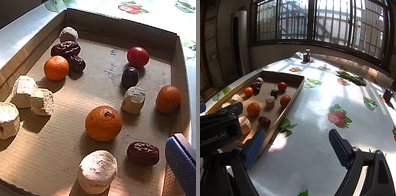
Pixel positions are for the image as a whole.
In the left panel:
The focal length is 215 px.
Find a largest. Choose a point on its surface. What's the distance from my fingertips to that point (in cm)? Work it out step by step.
Where the fingertips would meet: at (75, 127), depth: about 13.1 cm
Largest: at (103, 123), depth: about 18.9 cm
Forward = object depth - fingertip depth = 18.9 - 13.1 = 5.8 cm
Right of the fingertips: about 2.5 cm
Down from the fingertips: about 1.1 cm
Total distance = sqrt(forward^2 + right^2 + down^2) = sqrt(5.8^2 + 2.5^2 + 1.1^2) = 6.4 cm
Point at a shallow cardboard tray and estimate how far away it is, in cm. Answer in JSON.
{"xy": [180, 74], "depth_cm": 26.0}
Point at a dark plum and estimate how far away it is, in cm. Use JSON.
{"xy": [129, 76], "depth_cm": 25.5}
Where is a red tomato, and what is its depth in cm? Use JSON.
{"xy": [137, 56], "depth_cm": 28.4}
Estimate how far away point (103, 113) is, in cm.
19.4
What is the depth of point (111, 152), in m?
0.194
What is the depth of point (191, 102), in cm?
25.3
